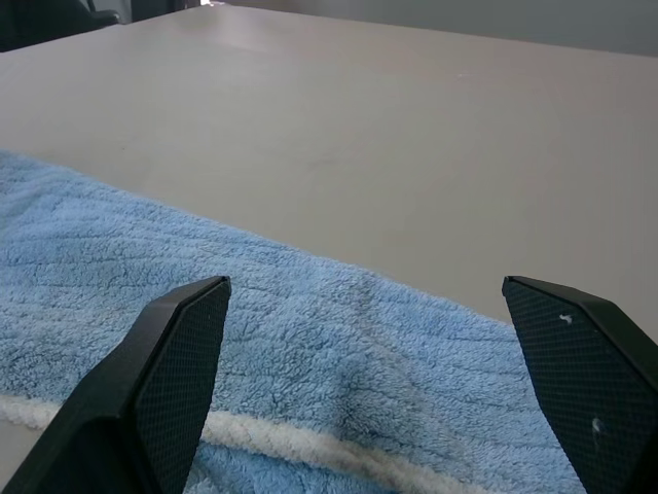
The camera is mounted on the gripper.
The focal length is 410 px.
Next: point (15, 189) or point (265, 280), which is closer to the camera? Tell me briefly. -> Point (265, 280).
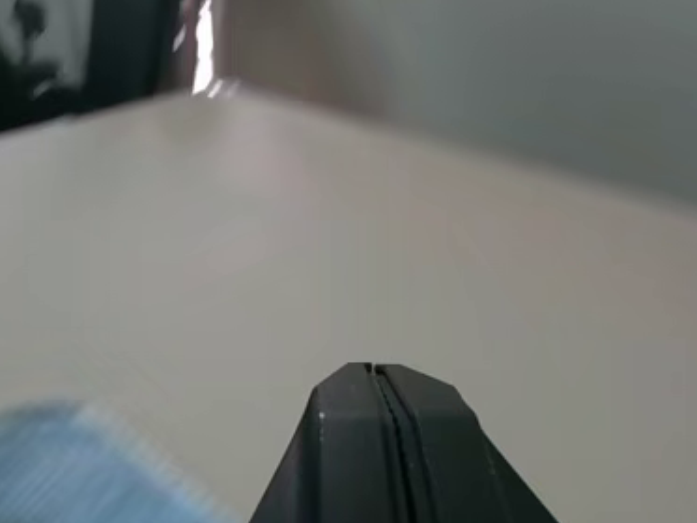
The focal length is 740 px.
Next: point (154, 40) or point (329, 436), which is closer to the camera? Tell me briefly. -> Point (329, 436).
